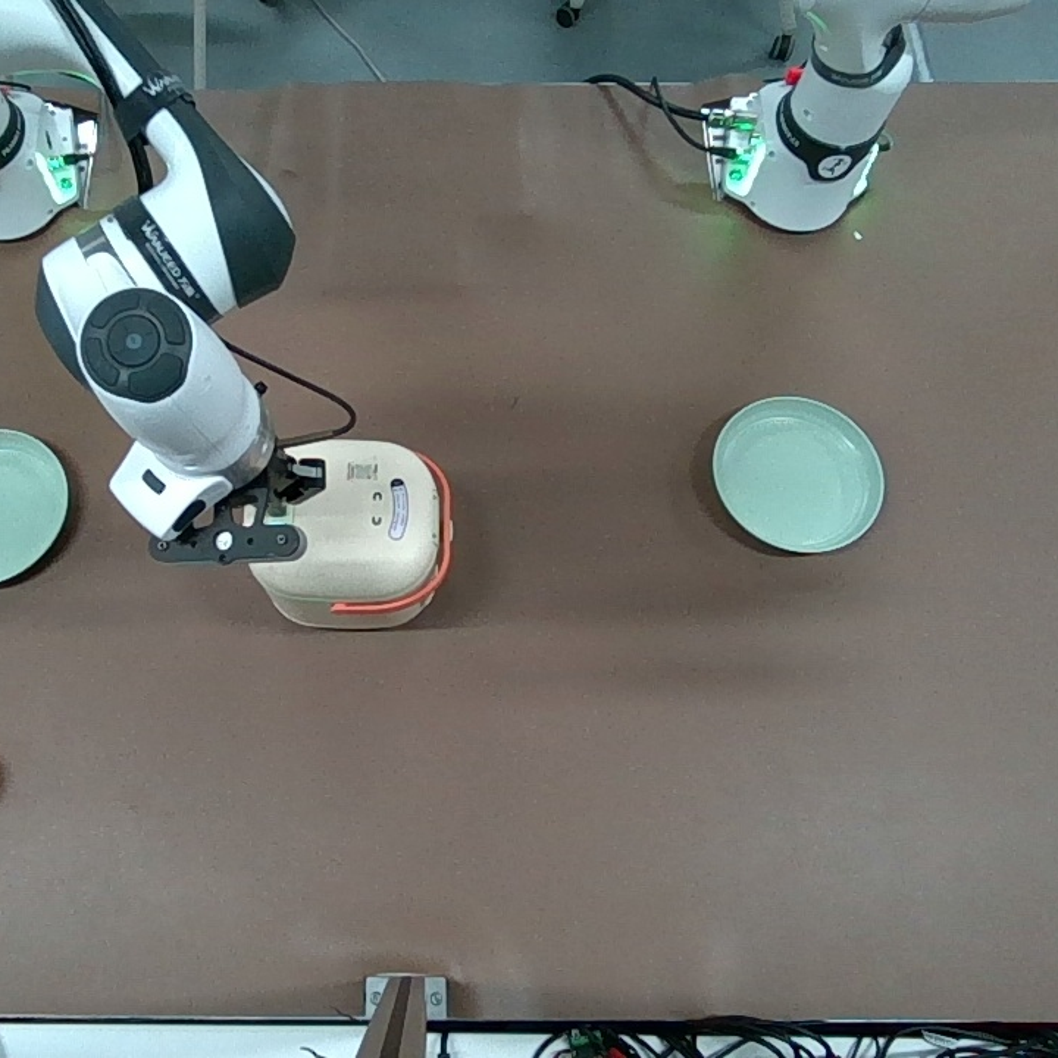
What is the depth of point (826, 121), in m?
1.12
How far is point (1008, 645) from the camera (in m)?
1.08
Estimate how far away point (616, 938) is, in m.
0.98
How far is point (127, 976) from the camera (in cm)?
97.5
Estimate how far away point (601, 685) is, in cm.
106.8
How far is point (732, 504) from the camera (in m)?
1.13
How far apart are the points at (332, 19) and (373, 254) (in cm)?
156.0
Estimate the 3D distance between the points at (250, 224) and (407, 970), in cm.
72.9
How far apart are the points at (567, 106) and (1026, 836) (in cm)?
105.7
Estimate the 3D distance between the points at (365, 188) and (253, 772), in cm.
77.1
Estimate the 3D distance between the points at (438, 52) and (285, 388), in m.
1.64
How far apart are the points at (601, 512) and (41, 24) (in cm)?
76.7
